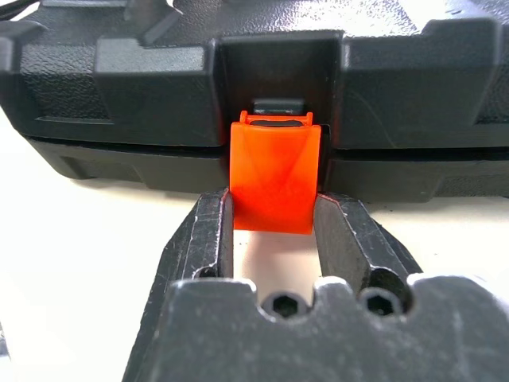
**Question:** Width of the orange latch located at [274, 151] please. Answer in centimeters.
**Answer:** 2.7 cm

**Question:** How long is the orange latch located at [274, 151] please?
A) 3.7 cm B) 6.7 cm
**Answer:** A

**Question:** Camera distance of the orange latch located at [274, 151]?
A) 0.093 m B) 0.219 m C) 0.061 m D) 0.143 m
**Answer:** A

